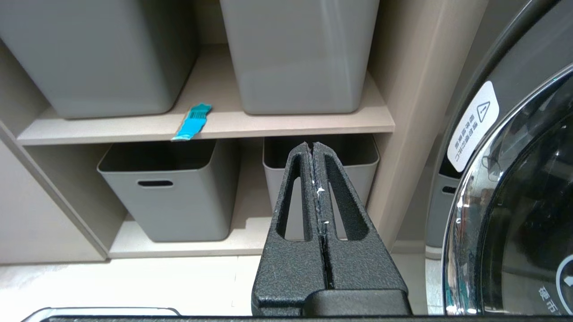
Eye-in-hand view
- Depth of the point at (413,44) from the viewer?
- about 17.8 inches
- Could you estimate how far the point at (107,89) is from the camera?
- about 21.6 inches
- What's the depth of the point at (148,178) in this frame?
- about 25.7 inches
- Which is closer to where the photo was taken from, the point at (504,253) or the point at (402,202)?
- the point at (504,253)
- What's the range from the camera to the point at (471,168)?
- about 12.2 inches
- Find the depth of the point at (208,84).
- about 26.7 inches
